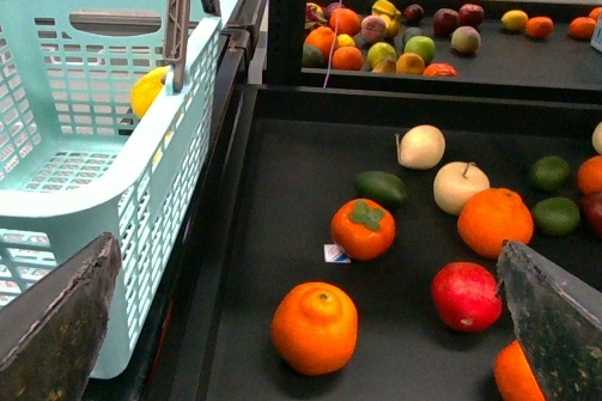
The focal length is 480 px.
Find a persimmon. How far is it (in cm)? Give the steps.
Position in the image: (363, 229)
Opposite edges: (341, 206), (386, 251)
Span in the image = √((386 − 341)² + (251 − 206)²) = 64 px
True span ≈ 8.4 cm
Depth = focal length × true span ÷ span in the image = 480 × 8.4 ÷ 64 = 63.0 cm
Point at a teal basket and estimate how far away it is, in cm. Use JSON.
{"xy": [28, 113], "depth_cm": 56.1}
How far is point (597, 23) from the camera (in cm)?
148.3
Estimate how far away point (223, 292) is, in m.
0.561
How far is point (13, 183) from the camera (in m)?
0.522
